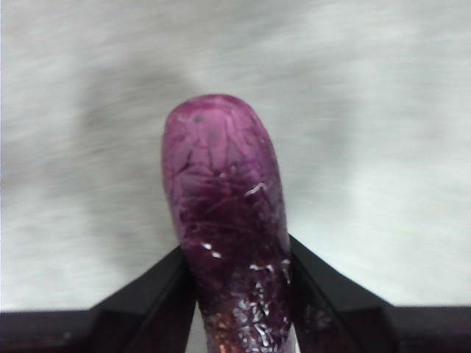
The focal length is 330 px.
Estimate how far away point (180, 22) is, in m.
0.128
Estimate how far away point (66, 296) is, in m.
0.145
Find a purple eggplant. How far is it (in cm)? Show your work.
Location: (229, 221)
Edge pixels: (178, 236), (284, 215)
Size in the image = √((284 − 178)² + (236 − 215)²) = 108 px
Physical size ≈ 3.1 cm
Distance = focal length × physical size / size in the image = 330 × 3.1 / 108 = 9.5 cm
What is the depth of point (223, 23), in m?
0.130
